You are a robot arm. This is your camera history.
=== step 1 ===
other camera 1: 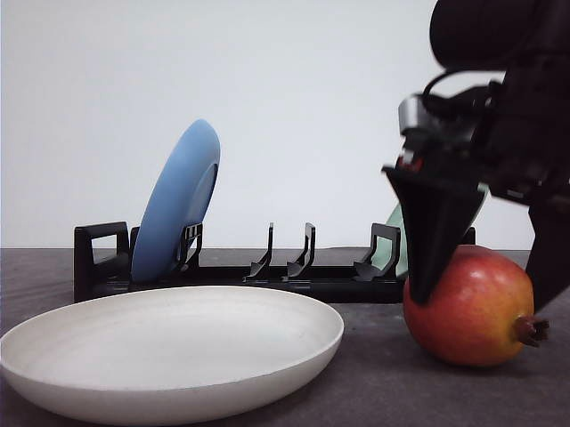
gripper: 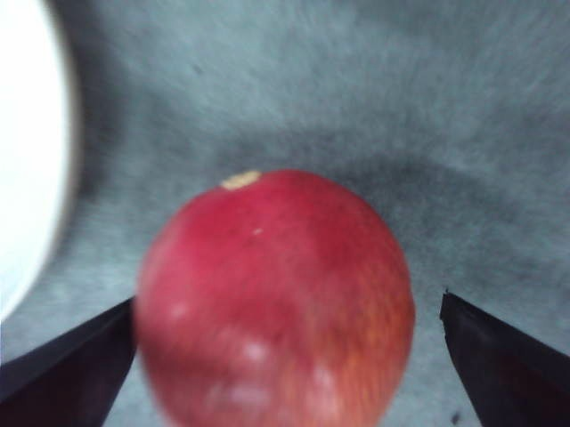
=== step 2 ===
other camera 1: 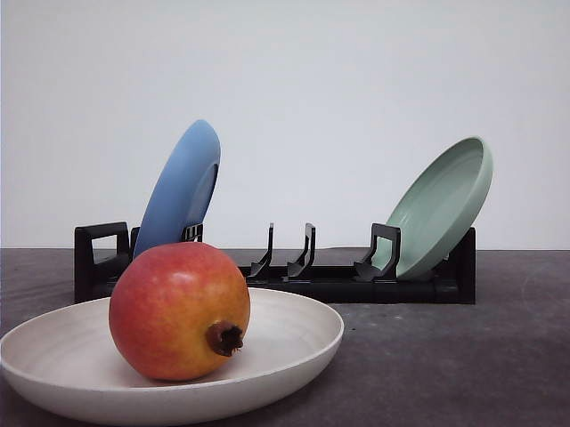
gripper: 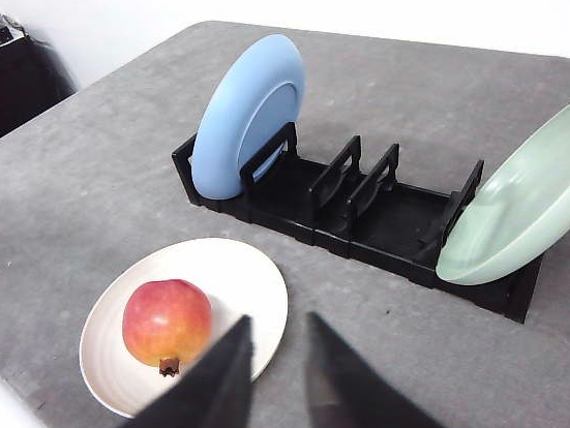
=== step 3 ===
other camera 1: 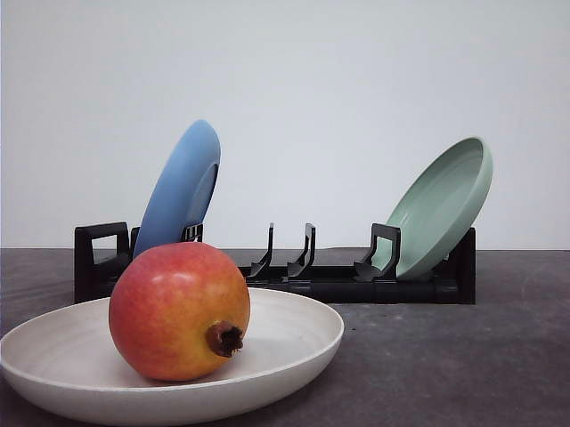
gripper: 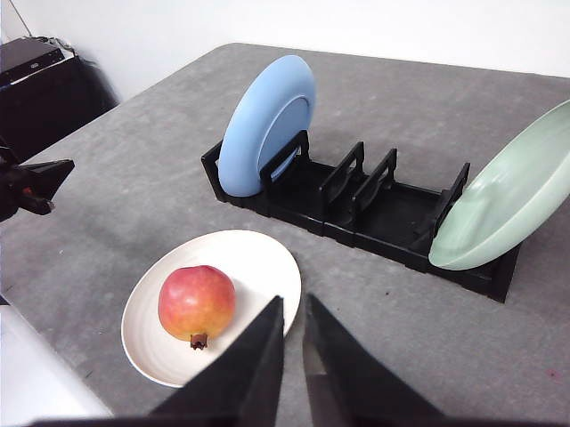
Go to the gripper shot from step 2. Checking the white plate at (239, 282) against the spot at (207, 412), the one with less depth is the spot at (207, 412).
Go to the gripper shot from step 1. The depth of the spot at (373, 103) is 14.2cm.
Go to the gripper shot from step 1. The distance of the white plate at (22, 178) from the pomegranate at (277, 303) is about 13.5cm.
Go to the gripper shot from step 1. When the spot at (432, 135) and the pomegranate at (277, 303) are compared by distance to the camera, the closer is the pomegranate at (277, 303).
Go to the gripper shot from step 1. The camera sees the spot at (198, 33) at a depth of 15.0cm.
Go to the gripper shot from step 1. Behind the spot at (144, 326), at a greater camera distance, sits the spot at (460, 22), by 4.3cm.
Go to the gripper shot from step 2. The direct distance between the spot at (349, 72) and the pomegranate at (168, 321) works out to 55.1cm.
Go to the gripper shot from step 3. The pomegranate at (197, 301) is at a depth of 39.7cm.
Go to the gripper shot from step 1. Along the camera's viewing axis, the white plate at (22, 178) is 16.2cm out.
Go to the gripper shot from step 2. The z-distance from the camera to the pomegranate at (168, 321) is 39.5cm.
